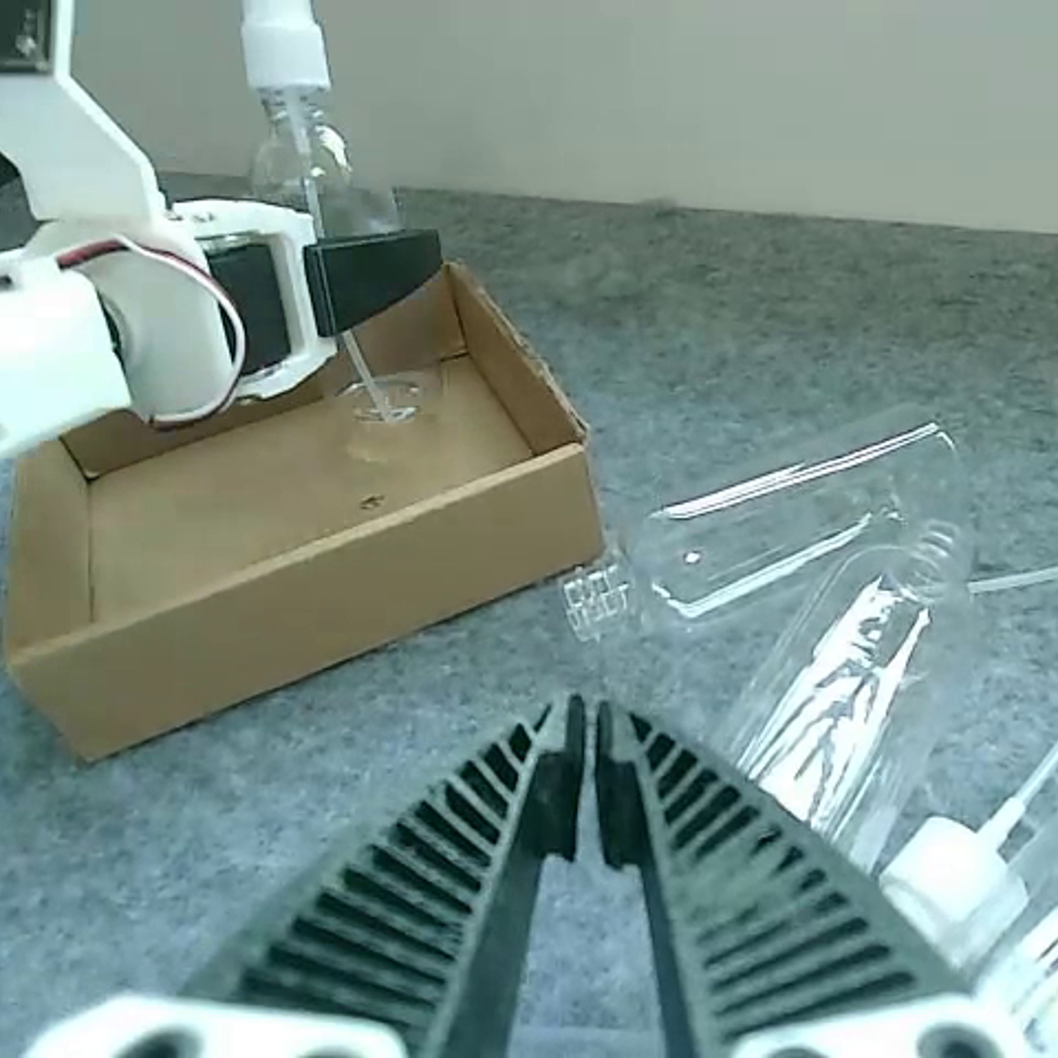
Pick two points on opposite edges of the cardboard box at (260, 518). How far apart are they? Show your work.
True span ≈ 15.7 cm
Opposite edges: (3, 624), (560, 395)
Apparent span = √((560 - 3)² + (624 - 395)²) = 602 px
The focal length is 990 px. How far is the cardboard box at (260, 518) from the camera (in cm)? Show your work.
Depth = focal length × true span / apparent span = 990 × 15.7 / 602 = 25.8 cm
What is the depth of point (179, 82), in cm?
58.2
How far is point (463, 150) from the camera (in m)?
0.527
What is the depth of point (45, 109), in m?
0.212
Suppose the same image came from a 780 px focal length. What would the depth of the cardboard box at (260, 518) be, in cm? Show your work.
Depth = focal length × true span / apparent span = 780 × 15.7 / 602 = 20.3 cm
